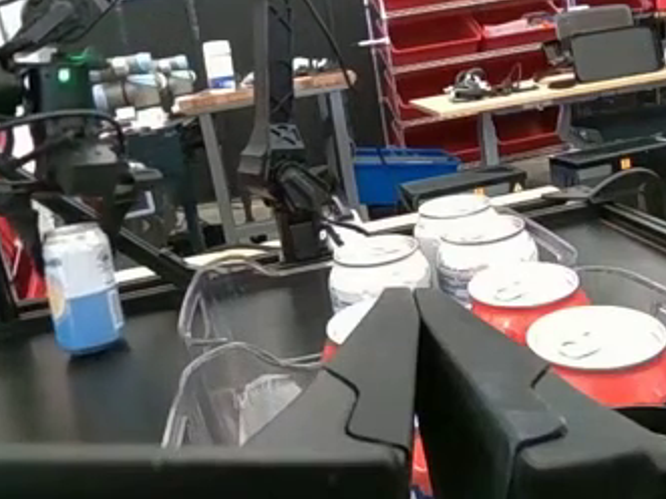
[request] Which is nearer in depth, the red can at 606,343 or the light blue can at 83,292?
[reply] The red can.
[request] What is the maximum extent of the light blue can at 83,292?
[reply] 5.1 inches.
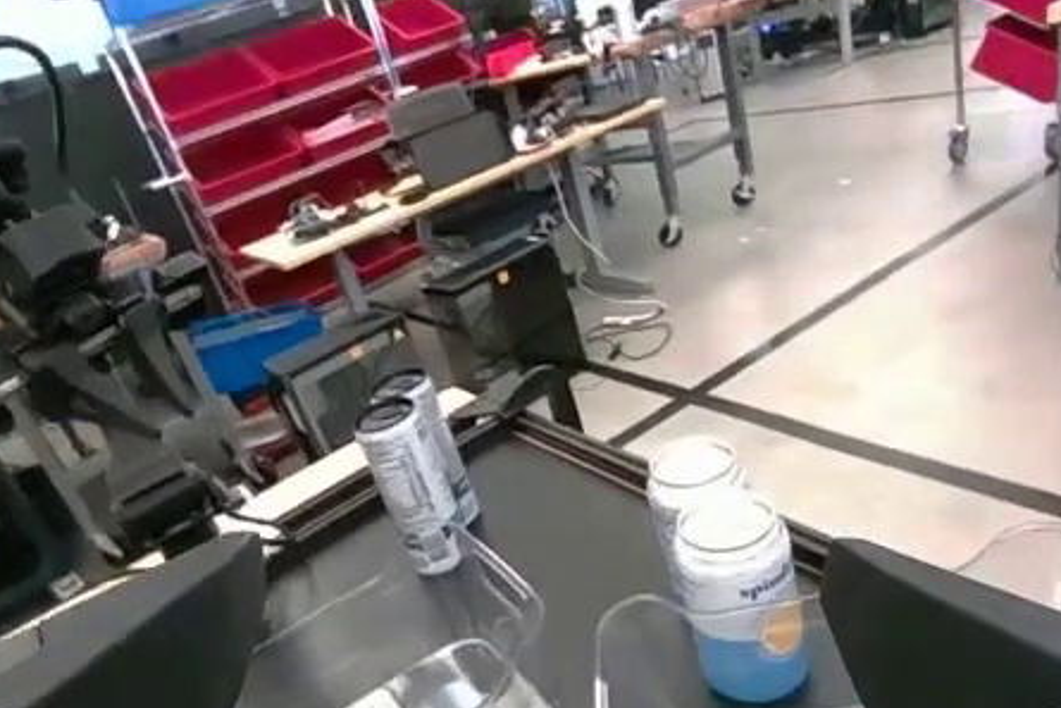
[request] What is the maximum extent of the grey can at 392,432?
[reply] 6.5 inches.
